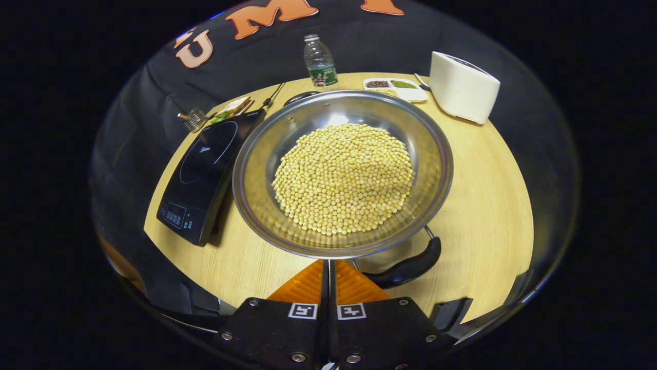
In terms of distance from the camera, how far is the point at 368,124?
217 mm

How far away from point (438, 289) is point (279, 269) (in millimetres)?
208

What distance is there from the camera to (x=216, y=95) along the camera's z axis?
56.6 centimetres

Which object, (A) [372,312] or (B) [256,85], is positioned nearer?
(A) [372,312]

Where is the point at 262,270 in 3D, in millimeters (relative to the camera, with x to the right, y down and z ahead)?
(-88, 108, 204)

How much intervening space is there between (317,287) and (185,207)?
0.970ft

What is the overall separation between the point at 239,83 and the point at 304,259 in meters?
0.878

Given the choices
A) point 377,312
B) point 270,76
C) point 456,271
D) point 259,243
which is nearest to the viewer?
point 377,312

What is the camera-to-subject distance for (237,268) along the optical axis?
0.693ft

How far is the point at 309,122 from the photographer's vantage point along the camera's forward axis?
0.229m

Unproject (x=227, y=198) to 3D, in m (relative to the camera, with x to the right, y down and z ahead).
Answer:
(-0.178, -0.006, 0.272)

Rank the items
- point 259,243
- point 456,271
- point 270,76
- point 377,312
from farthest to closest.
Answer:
point 270,76 > point 259,243 > point 456,271 > point 377,312

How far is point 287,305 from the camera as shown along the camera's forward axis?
68 mm

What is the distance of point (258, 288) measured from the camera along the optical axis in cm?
19.2

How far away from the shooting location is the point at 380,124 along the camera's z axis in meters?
0.210

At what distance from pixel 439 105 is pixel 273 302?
46.6 cm

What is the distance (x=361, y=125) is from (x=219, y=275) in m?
0.346

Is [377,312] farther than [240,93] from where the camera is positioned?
No

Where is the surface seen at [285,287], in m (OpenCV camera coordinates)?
(-0.026, 0.063, 0.093)

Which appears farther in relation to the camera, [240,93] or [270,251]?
[240,93]

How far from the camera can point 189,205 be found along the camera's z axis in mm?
232

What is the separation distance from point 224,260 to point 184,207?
141 mm

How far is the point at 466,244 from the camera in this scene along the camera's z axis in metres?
0.160
